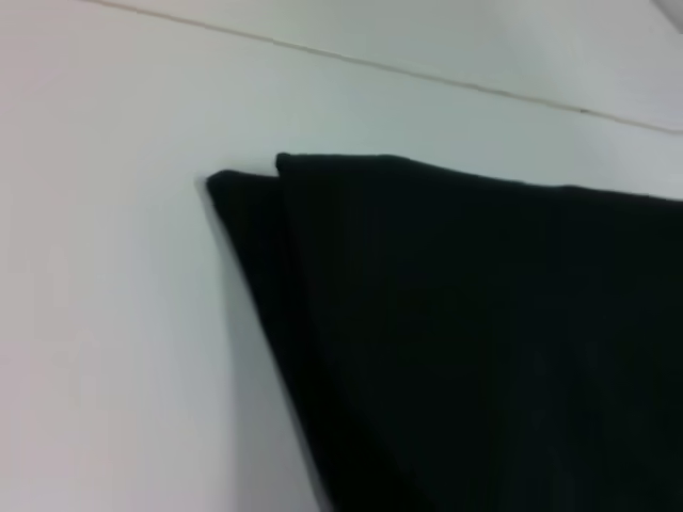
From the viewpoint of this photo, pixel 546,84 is 560 mm away.
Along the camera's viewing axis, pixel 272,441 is 235 mm out.
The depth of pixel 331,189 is 310 mm.
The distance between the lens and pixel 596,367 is 337 mm.
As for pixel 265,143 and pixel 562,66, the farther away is pixel 562,66.
